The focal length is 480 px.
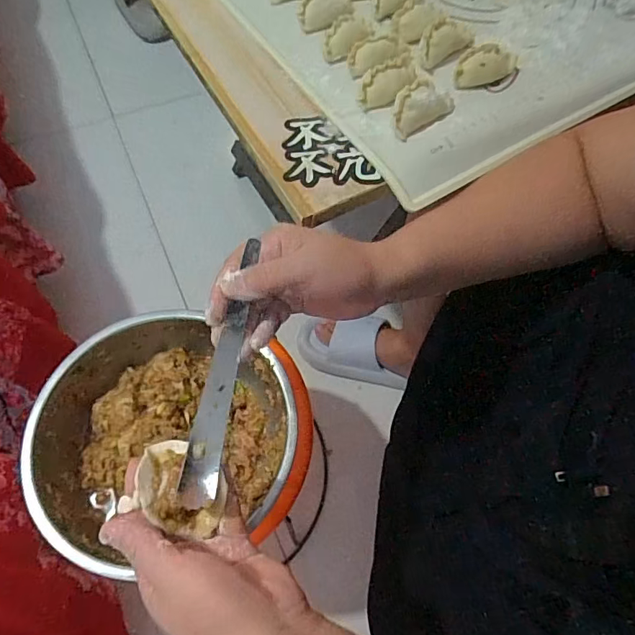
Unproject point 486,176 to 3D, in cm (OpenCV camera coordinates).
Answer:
(13.2, -11.0, 37.3)

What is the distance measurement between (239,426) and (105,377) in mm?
145

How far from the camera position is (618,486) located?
387mm

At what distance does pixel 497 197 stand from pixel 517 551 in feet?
1.009

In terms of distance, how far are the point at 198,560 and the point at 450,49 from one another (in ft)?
1.423

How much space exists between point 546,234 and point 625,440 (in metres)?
0.187

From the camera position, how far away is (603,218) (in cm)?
35.0

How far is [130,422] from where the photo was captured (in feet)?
1.494

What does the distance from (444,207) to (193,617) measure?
1.000ft

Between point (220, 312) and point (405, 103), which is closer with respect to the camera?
point (220, 312)

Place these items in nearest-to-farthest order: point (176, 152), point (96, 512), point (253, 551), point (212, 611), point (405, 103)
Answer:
point (212, 611)
point (253, 551)
point (405, 103)
point (96, 512)
point (176, 152)

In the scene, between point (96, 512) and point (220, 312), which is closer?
point (220, 312)

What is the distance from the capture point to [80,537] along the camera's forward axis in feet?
1.291

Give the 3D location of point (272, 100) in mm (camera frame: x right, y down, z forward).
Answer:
(-37, -177, 390)

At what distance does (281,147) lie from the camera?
37.1 cm

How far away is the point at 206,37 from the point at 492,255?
1.013ft

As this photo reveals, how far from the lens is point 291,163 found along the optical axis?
0.363m

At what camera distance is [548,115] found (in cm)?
39.2

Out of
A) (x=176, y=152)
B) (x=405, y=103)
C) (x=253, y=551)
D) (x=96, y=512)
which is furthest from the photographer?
(x=176, y=152)

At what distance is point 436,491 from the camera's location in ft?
1.696

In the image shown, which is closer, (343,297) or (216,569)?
(216,569)

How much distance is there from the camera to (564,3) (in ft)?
1.510

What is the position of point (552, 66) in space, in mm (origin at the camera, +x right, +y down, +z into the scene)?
(205, -219, 416)
